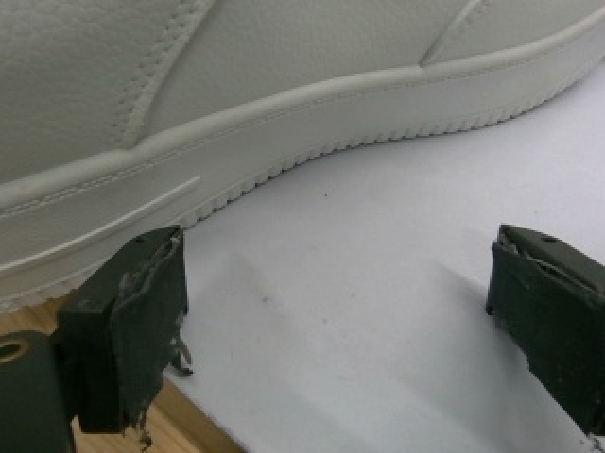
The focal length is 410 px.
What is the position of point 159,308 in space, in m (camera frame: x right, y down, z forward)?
(-0.025, 0.015, 0.072)

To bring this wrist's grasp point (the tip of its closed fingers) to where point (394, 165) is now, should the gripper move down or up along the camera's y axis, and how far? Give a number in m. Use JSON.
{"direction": "up", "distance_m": 0.027}

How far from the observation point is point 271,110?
0.11 meters

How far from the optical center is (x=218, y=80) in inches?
3.71

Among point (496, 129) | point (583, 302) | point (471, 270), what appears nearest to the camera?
point (583, 302)

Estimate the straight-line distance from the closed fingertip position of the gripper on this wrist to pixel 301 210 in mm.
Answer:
19

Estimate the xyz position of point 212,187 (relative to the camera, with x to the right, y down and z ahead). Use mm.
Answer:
(-25, -11, 116)

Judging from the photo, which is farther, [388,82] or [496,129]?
[496,129]

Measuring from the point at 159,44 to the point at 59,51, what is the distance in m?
0.02

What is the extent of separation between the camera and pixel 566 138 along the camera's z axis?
144mm

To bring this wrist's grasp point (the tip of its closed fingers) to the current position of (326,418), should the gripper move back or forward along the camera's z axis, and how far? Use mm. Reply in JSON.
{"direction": "back", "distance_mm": 23}

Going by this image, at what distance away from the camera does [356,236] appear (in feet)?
0.39

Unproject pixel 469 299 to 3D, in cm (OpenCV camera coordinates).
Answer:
(4.3, 1.9, 10.6)

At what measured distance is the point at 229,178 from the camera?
0.12 metres

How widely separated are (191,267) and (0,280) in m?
0.04

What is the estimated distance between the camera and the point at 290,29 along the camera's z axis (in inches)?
3.67

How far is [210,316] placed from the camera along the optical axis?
105 mm

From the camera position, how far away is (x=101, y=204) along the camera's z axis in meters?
0.10

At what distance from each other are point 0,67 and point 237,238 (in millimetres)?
67

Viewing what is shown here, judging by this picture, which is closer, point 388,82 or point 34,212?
point 34,212

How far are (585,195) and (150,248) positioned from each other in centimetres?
12.8

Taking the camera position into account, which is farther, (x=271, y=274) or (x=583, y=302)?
(x=271, y=274)

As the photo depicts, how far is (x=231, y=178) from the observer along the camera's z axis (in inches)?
4.64

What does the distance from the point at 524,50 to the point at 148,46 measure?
112 millimetres

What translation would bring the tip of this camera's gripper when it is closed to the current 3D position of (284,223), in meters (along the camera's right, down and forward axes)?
(-0.014, -0.007, 0.010)

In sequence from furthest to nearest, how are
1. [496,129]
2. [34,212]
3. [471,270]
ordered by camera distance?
[496,129]
[471,270]
[34,212]

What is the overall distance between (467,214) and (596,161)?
0.175 feet
